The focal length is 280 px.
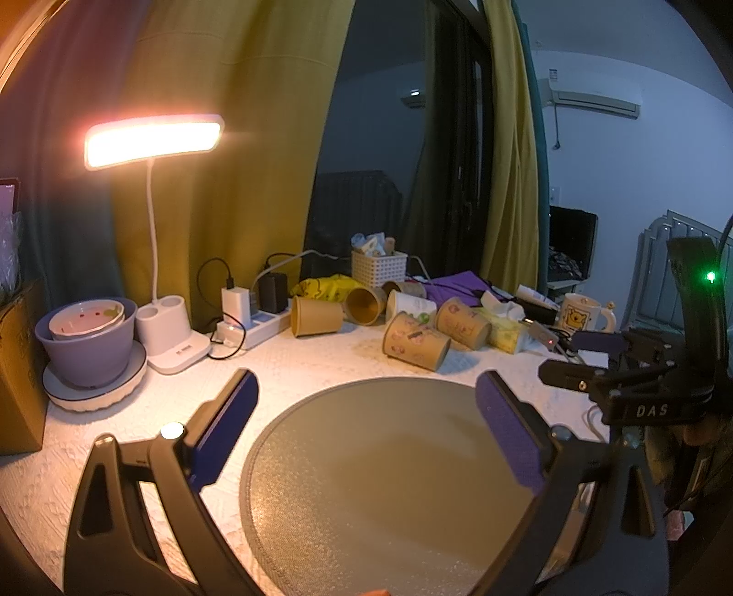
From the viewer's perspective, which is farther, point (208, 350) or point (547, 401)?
point (208, 350)

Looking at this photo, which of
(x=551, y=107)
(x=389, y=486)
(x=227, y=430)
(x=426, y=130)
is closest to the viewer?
(x=227, y=430)

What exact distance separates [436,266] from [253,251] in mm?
959

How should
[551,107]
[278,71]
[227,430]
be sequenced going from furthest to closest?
[551,107] → [278,71] → [227,430]

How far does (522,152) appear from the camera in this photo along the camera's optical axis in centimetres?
99.6

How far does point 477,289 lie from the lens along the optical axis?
66.9 centimetres

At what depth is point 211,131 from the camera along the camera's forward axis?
0.736ft

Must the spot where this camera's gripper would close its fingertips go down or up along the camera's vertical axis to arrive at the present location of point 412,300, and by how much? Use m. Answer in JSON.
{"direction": "up", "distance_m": 0.028}

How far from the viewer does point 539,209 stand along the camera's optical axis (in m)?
1.04

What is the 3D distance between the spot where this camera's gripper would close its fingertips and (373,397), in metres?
0.20

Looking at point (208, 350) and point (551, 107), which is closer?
point (208, 350)

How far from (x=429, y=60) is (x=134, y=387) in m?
1.63

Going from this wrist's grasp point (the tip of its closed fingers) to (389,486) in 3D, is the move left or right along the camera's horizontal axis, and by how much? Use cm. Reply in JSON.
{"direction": "right", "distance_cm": 2.1}

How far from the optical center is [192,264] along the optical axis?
38.2 cm

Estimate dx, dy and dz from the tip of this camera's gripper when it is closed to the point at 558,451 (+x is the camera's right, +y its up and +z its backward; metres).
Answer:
(0.057, -0.010, 0.073)

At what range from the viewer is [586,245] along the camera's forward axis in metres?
1.35

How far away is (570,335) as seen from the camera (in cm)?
45.4

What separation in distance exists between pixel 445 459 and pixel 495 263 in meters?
1.06

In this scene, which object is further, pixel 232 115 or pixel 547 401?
pixel 232 115

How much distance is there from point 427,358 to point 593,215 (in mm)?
1768

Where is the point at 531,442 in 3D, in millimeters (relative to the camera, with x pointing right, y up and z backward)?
(50, -44, -65)

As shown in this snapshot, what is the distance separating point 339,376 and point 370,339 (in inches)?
4.77

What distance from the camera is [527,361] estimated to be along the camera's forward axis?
15.78 inches

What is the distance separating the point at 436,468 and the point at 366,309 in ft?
1.16

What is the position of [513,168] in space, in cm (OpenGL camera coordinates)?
(64.7, 55.6, -100.2)

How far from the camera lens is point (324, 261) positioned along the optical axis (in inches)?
25.76

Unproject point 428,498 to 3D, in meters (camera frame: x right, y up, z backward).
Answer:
(0.052, -0.164, -0.181)
